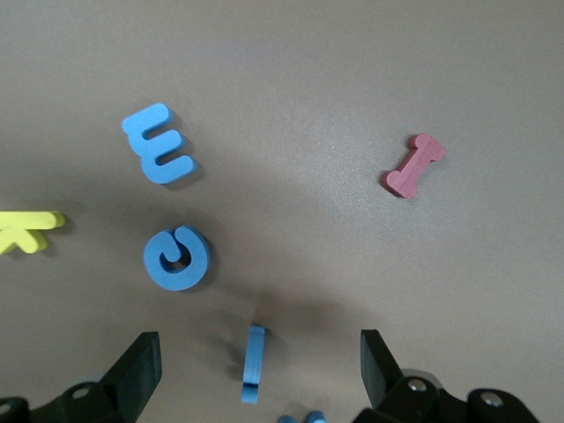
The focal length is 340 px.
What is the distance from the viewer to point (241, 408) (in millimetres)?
185

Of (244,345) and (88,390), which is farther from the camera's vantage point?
(244,345)

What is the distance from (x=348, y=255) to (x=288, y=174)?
0.172ft

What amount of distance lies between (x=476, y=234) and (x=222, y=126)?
5.71 inches

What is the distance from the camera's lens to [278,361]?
0.183 m

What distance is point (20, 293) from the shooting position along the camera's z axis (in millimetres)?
177

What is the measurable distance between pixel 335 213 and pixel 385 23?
0.099 meters

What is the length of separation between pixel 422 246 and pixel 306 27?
12.7cm

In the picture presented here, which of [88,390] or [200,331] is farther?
[200,331]

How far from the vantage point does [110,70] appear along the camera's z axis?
16.9 centimetres

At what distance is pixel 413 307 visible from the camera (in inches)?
7.20

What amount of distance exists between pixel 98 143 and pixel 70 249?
0.057 metres

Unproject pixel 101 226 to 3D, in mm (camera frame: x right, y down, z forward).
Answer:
(-94, 7, 175)

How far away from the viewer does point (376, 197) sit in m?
0.178

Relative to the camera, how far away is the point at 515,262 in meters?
0.183

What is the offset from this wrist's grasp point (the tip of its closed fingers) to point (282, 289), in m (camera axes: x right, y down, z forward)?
(0.010, -0.019, 0.016)

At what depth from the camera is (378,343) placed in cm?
13.4

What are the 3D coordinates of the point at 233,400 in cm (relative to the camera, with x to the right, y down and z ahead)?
(-2.7, 10.2, 18.5)

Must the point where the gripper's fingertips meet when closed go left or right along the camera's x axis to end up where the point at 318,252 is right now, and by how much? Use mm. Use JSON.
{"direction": "right", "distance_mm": 29}

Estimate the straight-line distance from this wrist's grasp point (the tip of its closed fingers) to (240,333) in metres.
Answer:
0.022

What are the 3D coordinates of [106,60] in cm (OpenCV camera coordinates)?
(-8.9, -7.6, 16.8)

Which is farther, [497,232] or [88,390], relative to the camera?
[497,232]

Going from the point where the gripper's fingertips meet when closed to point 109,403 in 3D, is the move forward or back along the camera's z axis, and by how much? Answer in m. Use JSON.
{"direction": "back", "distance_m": 0.064}

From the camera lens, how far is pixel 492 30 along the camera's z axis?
0.172m

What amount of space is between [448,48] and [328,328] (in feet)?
0.518
